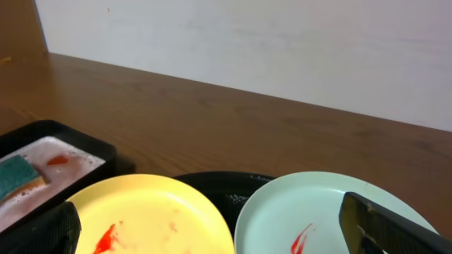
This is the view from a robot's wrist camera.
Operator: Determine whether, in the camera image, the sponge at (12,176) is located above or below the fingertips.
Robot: above
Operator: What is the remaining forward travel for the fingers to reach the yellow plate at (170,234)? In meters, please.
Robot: 0.130m
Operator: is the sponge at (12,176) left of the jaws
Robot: yes
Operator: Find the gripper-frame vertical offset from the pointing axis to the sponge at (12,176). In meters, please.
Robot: 0.128m down
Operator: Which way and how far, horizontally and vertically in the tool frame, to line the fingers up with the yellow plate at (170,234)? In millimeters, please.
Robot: 34mm to the left, 150mm down
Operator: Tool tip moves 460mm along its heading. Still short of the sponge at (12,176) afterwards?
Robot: no
